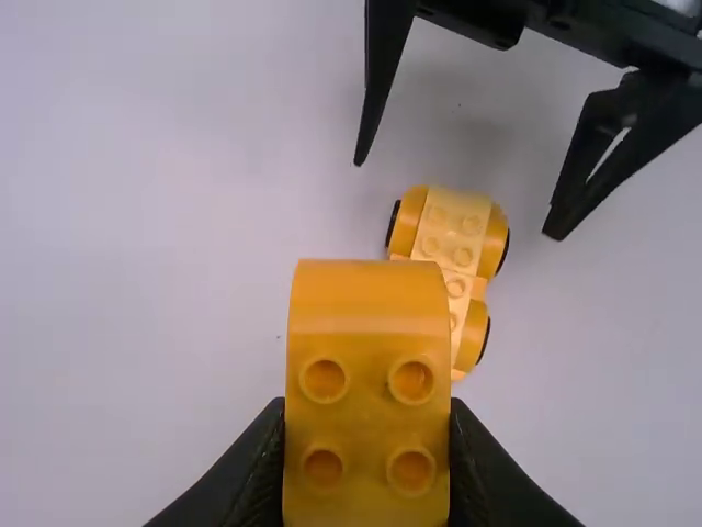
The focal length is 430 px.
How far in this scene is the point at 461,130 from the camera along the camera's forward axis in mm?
260

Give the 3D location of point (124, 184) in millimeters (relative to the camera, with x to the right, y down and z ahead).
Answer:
(-140, -49, 253)

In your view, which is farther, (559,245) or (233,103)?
(233,103)

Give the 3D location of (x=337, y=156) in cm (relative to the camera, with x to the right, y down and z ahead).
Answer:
(-1.4, -6.6, 25.6)

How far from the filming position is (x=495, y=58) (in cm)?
27.3

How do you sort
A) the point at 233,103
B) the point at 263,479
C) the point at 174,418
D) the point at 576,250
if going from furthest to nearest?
1. the point at 233,103
2. the point at 576,250
3. the point at 174,418
4. the point at 263,479

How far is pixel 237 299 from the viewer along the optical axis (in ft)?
0.77

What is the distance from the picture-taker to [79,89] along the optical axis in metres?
0.27

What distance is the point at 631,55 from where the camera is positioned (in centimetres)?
15.9

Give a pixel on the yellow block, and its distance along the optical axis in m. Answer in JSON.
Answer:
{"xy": [368, 422], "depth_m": 0.083}

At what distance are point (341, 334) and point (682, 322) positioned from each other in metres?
0.23

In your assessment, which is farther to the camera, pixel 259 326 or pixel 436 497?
pixel 259 326

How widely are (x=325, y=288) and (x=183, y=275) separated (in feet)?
0.57

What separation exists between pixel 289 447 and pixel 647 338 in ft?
0.73

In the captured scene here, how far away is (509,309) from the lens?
0.766 feet

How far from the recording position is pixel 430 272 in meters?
0.10

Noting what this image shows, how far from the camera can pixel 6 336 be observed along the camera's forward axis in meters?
0.23
